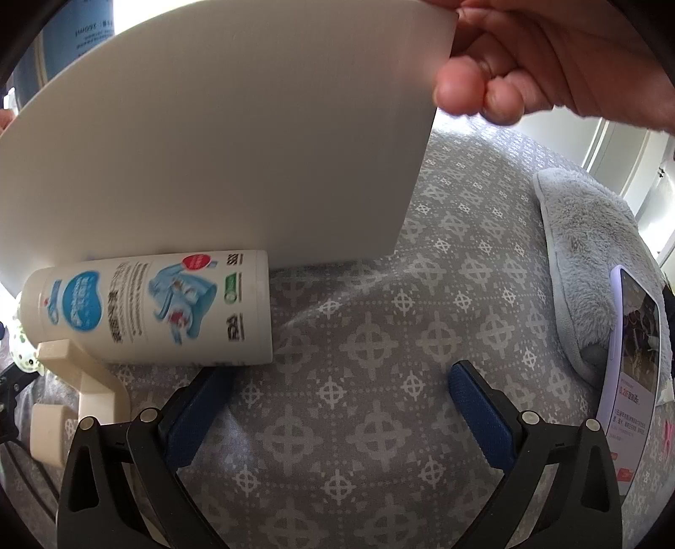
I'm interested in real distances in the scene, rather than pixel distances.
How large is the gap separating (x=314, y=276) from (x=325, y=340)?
0.122 feet

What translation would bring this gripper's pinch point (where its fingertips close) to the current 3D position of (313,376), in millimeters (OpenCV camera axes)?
(-11, 7, -14)

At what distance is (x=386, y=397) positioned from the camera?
11.1cm

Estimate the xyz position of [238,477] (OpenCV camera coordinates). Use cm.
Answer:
(-4.2, 8.7, 8.5)

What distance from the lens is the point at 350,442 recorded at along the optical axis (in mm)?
99

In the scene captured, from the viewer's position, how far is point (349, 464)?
0.305 feet

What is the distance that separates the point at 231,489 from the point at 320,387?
0.220 feet

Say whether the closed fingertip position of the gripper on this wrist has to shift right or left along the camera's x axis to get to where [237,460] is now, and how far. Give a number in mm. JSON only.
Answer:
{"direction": "left", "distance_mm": 44}

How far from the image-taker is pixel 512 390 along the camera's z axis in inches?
4.31

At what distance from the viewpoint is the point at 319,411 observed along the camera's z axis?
107 mm

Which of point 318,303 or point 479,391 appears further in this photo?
point 318,303

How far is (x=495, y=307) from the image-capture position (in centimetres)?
13.7

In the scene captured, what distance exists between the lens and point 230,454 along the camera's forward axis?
9.2 centimetres

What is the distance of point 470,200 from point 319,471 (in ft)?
0.73

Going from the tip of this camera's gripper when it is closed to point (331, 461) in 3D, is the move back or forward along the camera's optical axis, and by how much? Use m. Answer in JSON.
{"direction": "back", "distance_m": 0.036}

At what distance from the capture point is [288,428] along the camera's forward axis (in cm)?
10.1

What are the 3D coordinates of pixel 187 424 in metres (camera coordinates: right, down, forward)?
(-0.050, 0.049, 0.068)

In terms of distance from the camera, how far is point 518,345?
12.4 cm

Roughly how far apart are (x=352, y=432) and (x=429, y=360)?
52mm

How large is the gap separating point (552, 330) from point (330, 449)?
160 mm

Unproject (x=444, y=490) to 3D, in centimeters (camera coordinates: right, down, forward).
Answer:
(5.1, 9.6, 8.2)

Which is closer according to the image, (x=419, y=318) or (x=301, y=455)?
(x=301, y=455)

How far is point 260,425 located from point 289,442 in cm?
1.5

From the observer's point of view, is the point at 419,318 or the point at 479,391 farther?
the point at 419,318

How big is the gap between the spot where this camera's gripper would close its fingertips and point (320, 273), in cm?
4.5
